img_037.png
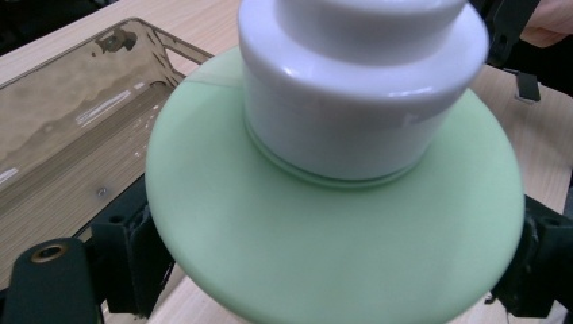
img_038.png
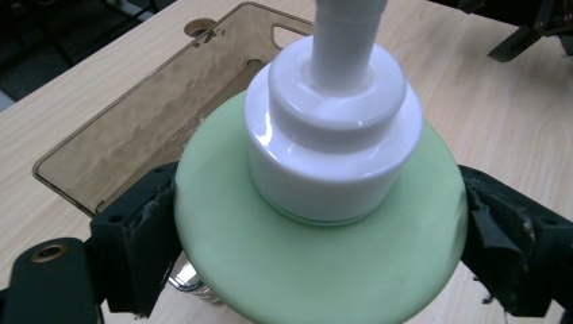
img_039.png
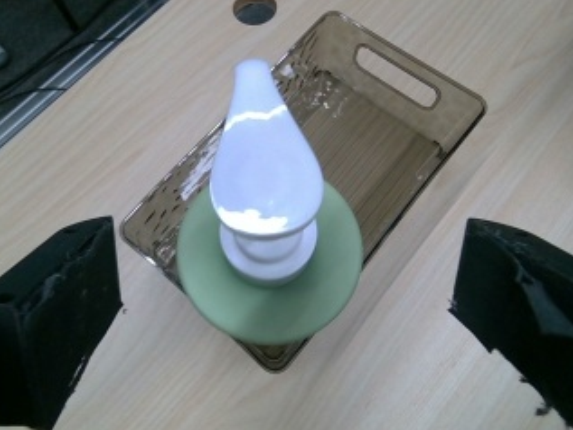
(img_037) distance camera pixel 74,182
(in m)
0.260
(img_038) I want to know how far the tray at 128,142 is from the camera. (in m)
0.268
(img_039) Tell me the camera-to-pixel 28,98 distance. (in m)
1.082
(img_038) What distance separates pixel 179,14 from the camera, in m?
0.444
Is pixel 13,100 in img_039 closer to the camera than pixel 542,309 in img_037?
No
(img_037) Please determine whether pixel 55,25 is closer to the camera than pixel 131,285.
No
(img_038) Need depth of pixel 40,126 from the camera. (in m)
0.327
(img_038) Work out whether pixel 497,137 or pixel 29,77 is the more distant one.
pixel 29,77
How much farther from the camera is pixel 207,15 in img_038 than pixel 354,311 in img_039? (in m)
0.100
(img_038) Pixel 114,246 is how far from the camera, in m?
0.063
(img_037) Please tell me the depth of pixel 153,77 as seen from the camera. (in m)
0.325
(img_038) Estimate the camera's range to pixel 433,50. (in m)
0.394
